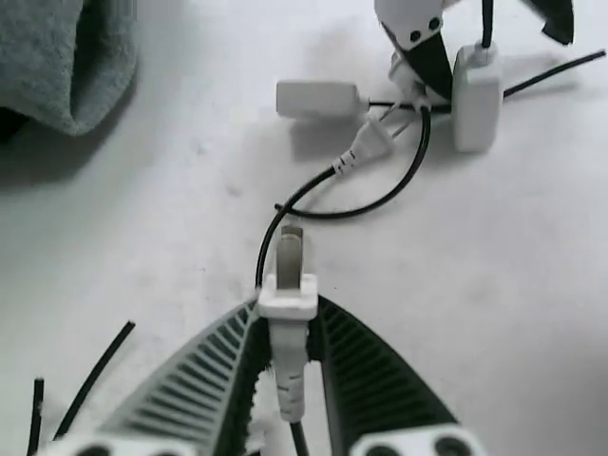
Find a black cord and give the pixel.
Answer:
(383, 199)

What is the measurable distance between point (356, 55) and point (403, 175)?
0.119 m

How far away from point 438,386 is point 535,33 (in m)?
0.236

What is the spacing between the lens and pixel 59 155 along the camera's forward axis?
0.357 m

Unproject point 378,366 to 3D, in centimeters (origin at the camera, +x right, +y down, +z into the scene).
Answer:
(1.7, 3.1, 9.7)

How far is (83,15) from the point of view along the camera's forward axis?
0.302 m

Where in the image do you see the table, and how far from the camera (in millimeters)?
[143, 218], 301 millimeters

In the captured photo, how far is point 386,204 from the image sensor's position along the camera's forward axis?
250mm

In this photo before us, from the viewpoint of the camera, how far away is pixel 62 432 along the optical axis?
0.237 m

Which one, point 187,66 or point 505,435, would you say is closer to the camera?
point 505,435

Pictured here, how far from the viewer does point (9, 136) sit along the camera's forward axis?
37.7 cm

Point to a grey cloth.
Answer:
(57,57)

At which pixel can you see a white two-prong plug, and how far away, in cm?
[286, 302], 11.7 cm

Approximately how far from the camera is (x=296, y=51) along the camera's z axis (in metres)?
0.342

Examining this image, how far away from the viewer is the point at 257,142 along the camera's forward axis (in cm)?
30.7

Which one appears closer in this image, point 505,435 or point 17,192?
point 505,435

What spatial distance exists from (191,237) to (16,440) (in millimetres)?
152

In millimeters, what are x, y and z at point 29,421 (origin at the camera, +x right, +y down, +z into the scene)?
(-160, 111, 248)

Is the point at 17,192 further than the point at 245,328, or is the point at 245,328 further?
the point at 17,192

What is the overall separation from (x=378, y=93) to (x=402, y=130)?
4.1 cm

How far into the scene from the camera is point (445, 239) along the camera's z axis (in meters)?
0.229
